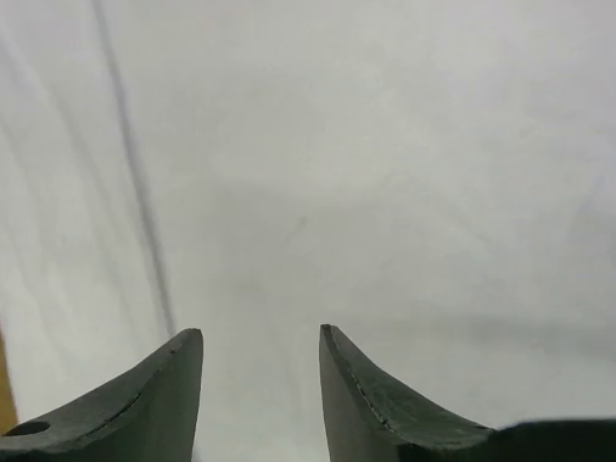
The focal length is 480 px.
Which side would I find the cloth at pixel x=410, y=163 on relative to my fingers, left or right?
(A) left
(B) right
B
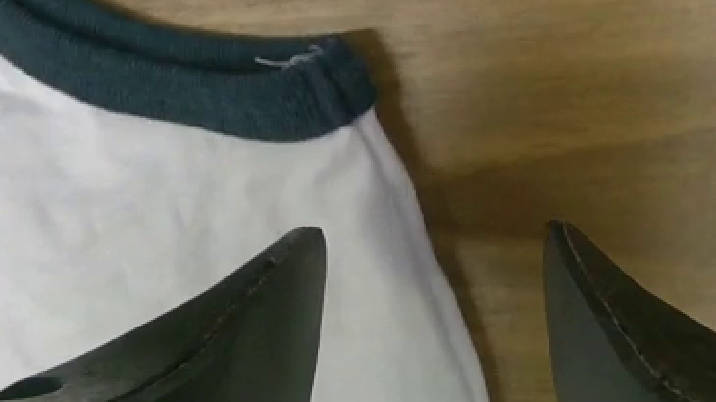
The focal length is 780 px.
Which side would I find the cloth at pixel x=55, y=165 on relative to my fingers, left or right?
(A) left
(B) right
A
